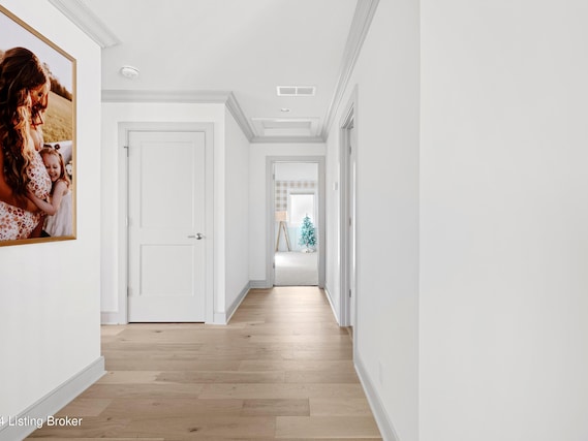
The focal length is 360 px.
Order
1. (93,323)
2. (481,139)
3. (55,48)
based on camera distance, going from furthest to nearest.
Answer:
(93,323) → (55,48) → (481,139)

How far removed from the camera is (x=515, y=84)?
2.24 feet

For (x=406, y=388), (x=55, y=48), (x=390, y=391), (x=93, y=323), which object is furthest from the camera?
(x=93, y=323)

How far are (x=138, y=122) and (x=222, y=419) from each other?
314 centimetres

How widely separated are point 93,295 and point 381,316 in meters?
1.97

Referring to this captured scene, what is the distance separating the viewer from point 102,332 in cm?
366

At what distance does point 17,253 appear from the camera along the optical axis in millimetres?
1852

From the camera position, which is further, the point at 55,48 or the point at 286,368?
the point at 286,368

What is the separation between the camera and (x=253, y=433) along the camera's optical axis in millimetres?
1912

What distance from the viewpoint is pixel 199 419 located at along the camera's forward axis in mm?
2043

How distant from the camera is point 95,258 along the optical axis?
2567mm

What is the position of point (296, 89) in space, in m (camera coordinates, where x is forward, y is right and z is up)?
(3.82, 0.02, 1.39)

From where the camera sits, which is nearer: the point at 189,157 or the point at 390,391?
the point at 390,391

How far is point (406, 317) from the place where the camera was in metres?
1.48

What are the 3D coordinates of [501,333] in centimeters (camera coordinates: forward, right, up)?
(74, 43, -23)

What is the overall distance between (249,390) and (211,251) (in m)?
1.83

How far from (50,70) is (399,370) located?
246 centimetres

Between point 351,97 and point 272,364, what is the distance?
2219 mm

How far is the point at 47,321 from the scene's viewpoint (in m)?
2.06

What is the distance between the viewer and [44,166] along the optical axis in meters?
2.04

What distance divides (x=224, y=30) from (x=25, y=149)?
1.56 metres

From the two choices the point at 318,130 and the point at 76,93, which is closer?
the point at 76,93

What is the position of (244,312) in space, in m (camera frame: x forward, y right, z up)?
(4.39, -0.60, -1.12)
